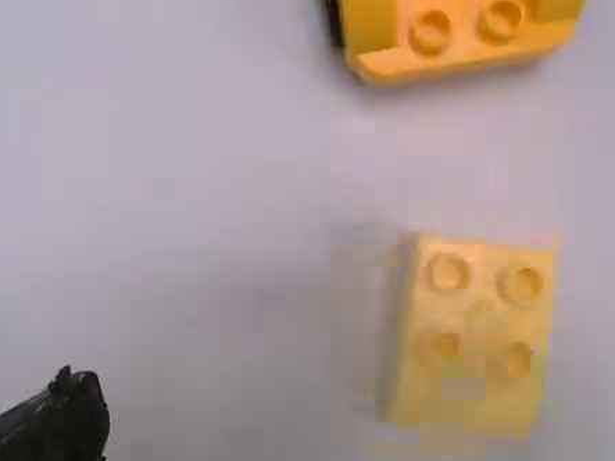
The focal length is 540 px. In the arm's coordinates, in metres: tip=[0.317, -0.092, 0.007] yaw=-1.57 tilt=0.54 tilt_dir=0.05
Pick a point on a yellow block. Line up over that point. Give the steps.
Yellow block: pixel (471, 332)
Spot straight below the gripper: (372, 353)
Gap right in the picture: about 0.022 m
Gap up in the picture: about 0.008 m
Picture right, in the arm's axes = (cos(yaw), sin(yaw)) = (cos(-1.57), sin(-1.57)) = (0.001, -1.000)
Picture up, in the arm's axes = (-sin(yaw), cos(yaw)) = (1.000, 0.001)
Move = gap right * picture right + gap up * picture up = 0.022 * (0.001, -1.000) + 0.008 * (1.000, 0.001) = (0.008, -0.022) m
Goal = tip + move = (0.317, -0.092) + (0.008, -0.022) = (0.325, -0.114) m
Distance to move = sqrt(0.008^2 + (-0.022)^2) = 0.023 m
Lined up before the move (within 0.02 m)? 0.023 >= 0.02, so no
